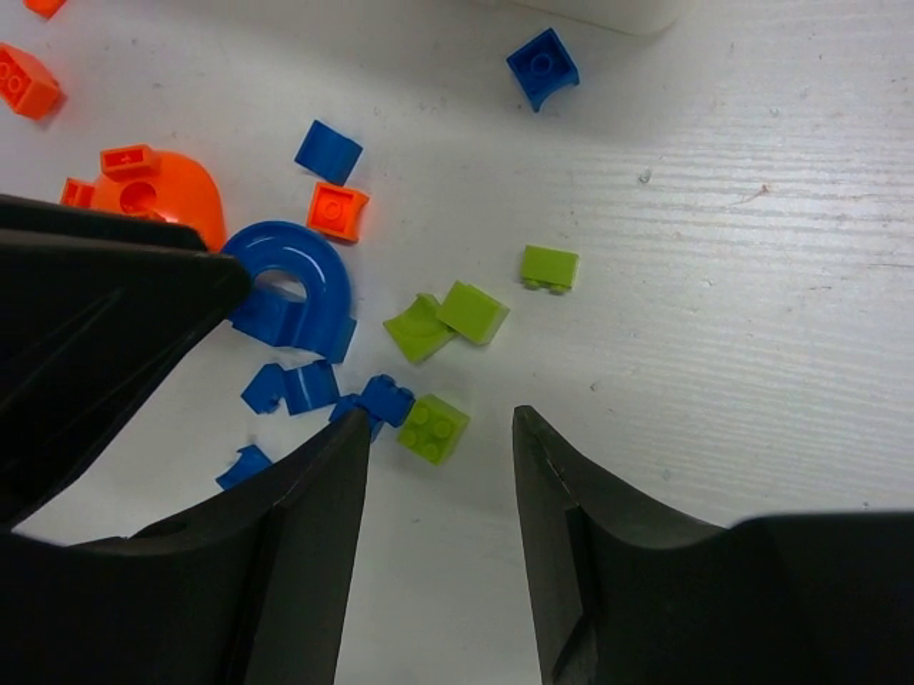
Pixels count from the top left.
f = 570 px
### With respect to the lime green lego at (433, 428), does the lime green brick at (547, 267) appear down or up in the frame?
up

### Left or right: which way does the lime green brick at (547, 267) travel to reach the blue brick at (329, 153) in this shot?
left

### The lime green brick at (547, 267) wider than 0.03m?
no

